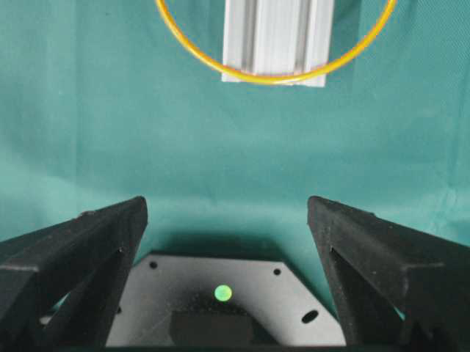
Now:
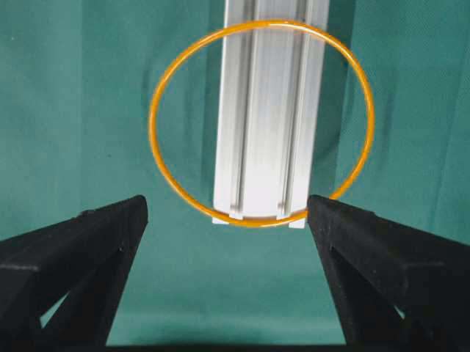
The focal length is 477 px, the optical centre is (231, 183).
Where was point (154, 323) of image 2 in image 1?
[159, 210]
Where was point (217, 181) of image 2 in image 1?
[227, 31]
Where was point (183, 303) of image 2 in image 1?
[191, 187]
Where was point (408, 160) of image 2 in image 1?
[440, 15]
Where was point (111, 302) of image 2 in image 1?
on the gripper
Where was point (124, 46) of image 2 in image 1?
out of view
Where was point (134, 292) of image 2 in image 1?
[138, 174]
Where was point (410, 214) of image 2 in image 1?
[439, 82]
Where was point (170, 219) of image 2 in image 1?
[175, 88]
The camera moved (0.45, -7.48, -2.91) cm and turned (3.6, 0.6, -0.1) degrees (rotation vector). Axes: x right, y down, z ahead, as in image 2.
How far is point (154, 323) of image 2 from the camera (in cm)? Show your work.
In image 1: (159, 210)
Lens distortion: small
Without the rotation = (159, 210) rotated by (-3.6, -0.6, 0.1) degrees = (153, 240)
Disparity in y = 240 − 323 = -83 px
Pixels from centre = 240 − 183 = 57 px
Depth = (focal length × move down − pixels from centre × move ahead) ÷ disparity = (477 × (-7.48) − 57 × (-2.91)) ÷ (-83) = (-3567.96 − (-165.87)) ÷ (-83) = -3402.09 ÷ (-83) = 41.0 cm
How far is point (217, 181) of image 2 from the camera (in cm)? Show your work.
In image 1: (227, 31)
Lens distortion: small
Without the rotation = (227, 31) rotated by (-3.6, -0.6, 0.1) degrees = (222, 63)
Disparity in y = 63 − 181 = -118 px
Pixels from centre = 63 − 183 = -120 px
Depth = (focal length × move down − pixels from centre × move ahead) ÷ disparity = (477 × (-7.48) − (-120) × (-2.91)) ÷ (-118) = (-3567.96 − 349.2) ÷ (-118) = -3917.16 ÷ (-118) = 33.2 cm
